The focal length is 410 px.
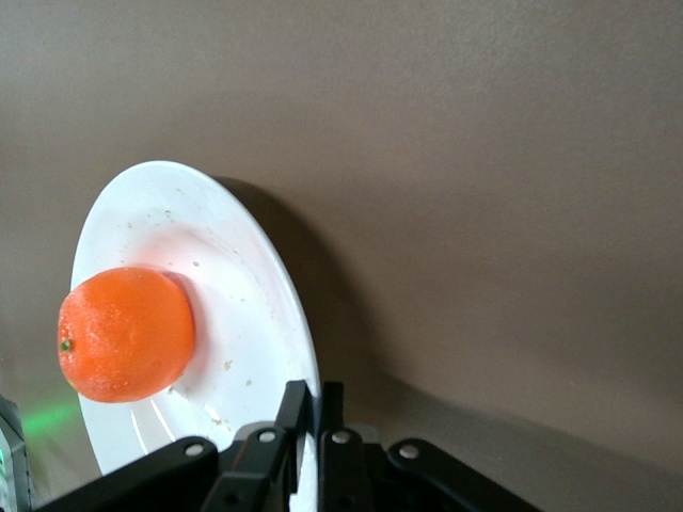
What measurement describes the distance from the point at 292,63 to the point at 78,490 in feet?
0.517

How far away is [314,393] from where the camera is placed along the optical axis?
14.6cm

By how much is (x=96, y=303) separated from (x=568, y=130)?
20.0cm

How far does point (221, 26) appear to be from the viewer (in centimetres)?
18.6

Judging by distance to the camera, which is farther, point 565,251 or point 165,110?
point 165,110

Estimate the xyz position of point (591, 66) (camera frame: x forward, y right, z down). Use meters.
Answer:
(0.112, 0.068, -0.052)

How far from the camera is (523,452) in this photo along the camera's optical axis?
5.75 inches

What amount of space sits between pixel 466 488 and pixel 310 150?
5.18 inches

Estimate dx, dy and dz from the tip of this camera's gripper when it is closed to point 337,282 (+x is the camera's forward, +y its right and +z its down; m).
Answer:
(0.015, 0.008, -0.049)

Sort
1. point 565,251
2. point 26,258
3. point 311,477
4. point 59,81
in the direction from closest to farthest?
1. point 565,251
2. point 311,477
3. point 59,81
4. point 26,258

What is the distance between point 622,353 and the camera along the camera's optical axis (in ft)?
0.400

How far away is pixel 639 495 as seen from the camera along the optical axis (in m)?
0.128

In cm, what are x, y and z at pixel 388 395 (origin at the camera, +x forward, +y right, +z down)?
(17.5, 1.9, 5.8)

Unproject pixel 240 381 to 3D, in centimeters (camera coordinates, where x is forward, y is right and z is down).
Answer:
(20.2, -5.1, 6.1)

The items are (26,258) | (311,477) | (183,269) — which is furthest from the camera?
(26,258)

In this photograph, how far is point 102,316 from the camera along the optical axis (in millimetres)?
186

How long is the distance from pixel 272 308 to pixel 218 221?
0.143ft

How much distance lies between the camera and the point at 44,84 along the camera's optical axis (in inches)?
11.71

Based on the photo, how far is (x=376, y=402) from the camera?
0.591 feet

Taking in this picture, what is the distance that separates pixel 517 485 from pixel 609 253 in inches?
3.62

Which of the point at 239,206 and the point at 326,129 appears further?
the point at 326,129

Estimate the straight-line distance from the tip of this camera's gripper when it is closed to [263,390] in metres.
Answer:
0.040

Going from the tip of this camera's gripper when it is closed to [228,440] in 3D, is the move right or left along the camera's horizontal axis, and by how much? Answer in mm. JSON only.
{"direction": "left", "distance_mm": 43}

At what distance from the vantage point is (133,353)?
0.190 meters

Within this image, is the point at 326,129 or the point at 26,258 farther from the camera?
the point at 26,258

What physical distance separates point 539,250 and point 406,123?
62 millimetres

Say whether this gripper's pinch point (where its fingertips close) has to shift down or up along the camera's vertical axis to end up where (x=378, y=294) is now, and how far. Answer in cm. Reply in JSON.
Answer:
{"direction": "up", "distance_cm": 4.5}
